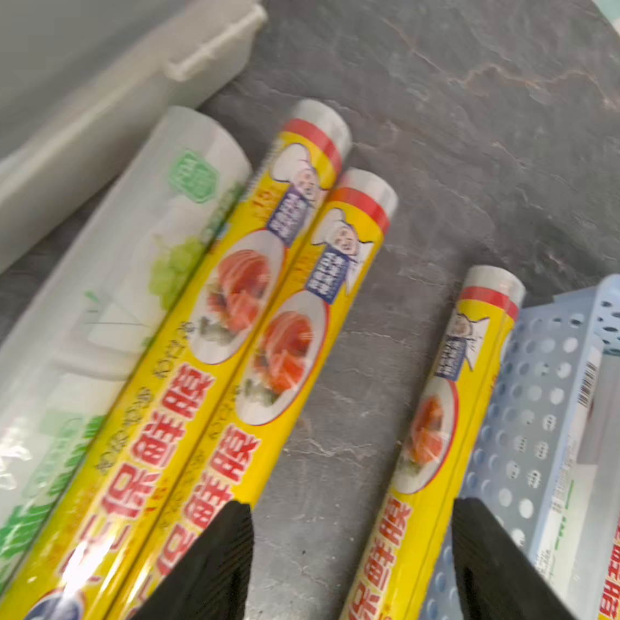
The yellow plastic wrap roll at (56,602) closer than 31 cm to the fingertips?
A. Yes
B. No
A
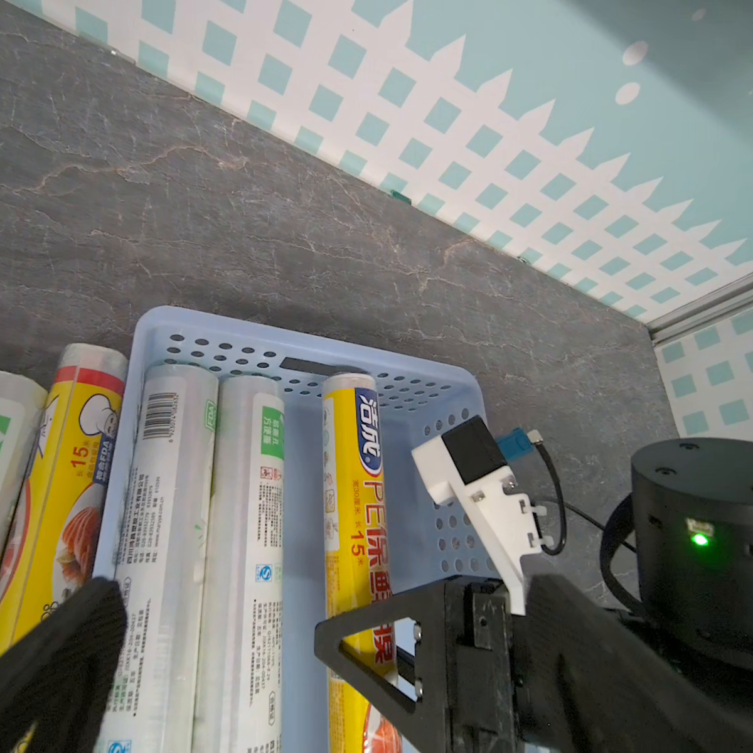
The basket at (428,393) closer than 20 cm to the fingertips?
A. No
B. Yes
A
